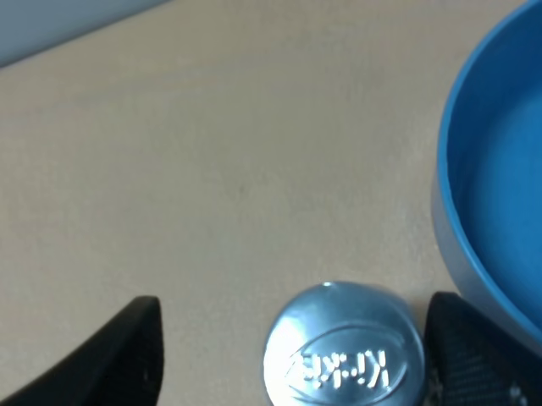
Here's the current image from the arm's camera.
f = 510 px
### Could you estimate how far the surface at (x=171, y=101) is from the camera? Answer in millimeters.
239 mm.

### Is the surface at (x=214, y=97) nearer the camera than the surface at (x=299, y=268) is? Write 1 for yes and 0 for no.
0

### Is the surface at (x=193, y=39) farther from the camera than the surface at (x=51, y=300), or is it the other way around?
The surface at (x=193, y=39).

### Find the depth of the surface at (x=87, y=221). Answer in millimeters.
217 mm.

### what depth is the surface at (x=33, y=222) at
Answer in millimeters.
222 mm.

### Length of the straight line joining the surface at (x=193, y=39) and the surface at (x=33, y=222)? Answer in millimeters.
114 mm.

